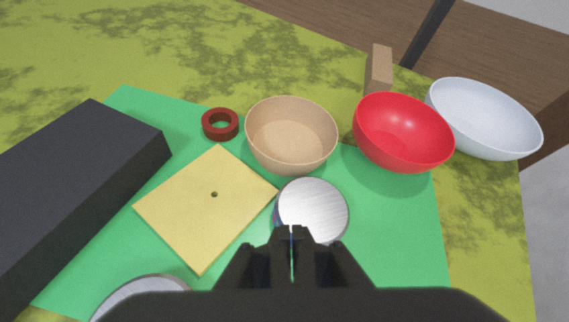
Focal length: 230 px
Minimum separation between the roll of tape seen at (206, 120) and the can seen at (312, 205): 11.4 centimeters
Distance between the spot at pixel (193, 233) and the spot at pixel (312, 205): 13.0 centimeters
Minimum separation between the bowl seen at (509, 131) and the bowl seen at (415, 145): 1.3 centimeters
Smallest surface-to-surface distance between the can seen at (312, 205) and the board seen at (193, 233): 0.5 centimeters
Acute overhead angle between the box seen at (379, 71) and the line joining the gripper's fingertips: 75°
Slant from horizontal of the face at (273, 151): 0°
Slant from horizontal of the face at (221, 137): 90°
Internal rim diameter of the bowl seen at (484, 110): 16.9 centimeters
